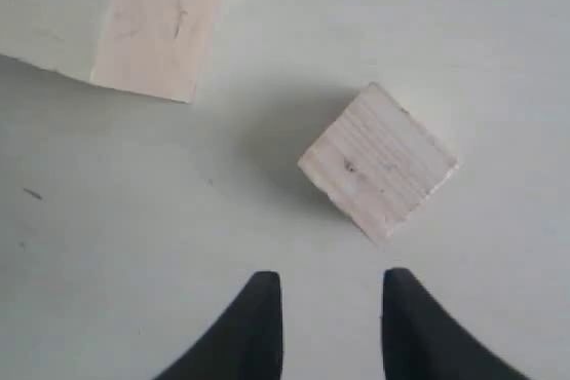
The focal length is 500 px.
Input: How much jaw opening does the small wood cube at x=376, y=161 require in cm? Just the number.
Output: 4.9
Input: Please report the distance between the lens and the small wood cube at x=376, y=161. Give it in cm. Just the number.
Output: 21.1
